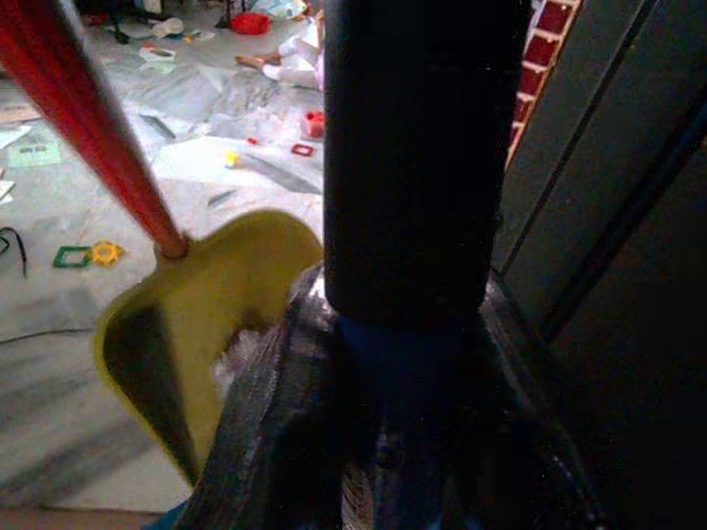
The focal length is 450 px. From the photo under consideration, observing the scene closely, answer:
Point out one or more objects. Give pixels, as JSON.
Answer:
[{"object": "broom pole", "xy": [417, 154]}]

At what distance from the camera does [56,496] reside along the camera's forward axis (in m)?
0.693

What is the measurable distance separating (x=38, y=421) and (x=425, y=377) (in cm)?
93.4

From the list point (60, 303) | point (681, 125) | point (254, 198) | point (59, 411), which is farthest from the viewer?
point (254, 198)

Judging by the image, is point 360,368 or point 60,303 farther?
point 60,303

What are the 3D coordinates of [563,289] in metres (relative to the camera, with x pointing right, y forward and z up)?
(0.193, 0.417, -0.029)

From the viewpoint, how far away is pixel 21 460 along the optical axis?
72.1 centimetres

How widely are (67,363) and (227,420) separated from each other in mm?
975

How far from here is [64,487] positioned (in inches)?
27.71

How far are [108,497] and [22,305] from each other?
1.559 ft

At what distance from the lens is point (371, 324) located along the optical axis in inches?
2.49

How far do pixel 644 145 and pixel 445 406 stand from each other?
328mm

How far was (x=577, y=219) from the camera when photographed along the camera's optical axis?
371 millimetres

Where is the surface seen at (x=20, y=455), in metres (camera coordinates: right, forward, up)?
(-0.539, 0.727, -0.317)

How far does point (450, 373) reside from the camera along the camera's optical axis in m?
0.067

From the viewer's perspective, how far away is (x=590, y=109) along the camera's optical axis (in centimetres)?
31.2

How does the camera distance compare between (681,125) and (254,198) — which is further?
(254,198)

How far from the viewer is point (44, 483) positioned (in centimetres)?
70.4
